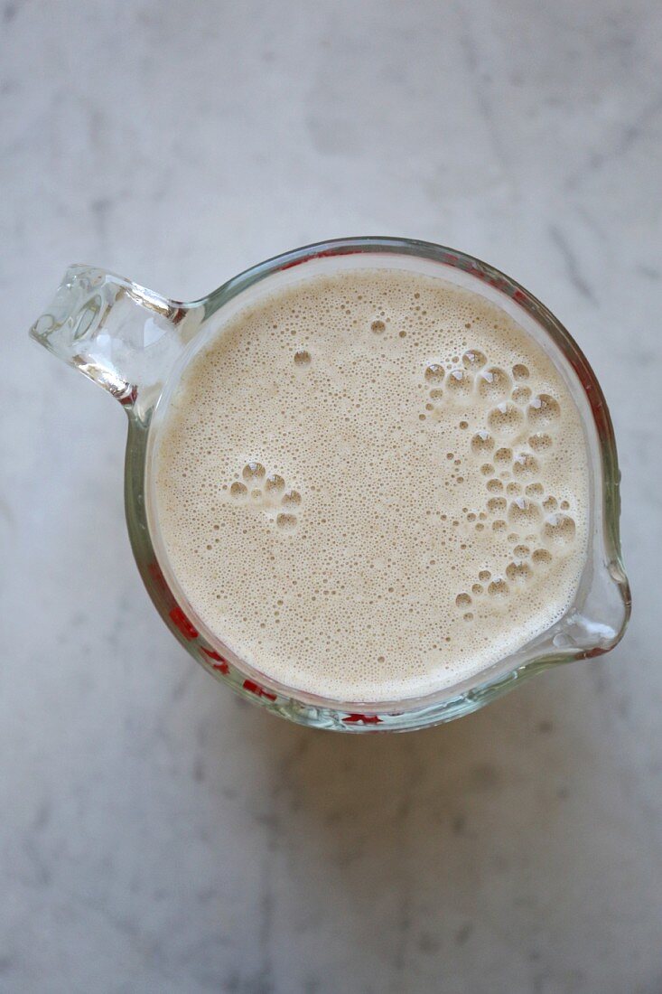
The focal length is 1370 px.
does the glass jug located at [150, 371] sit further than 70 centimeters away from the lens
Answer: No
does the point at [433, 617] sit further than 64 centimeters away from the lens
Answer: No
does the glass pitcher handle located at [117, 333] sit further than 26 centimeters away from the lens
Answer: Yes
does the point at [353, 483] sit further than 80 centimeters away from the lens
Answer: No
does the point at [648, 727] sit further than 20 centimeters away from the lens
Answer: Yes
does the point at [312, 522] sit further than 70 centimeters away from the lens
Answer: No
